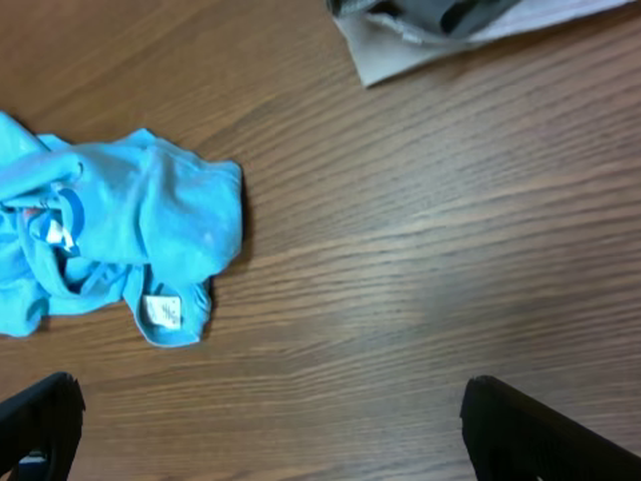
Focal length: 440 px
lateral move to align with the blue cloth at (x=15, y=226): left: 24.7 centimetres
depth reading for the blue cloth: 41.2 centimetres
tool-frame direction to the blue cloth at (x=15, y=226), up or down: down
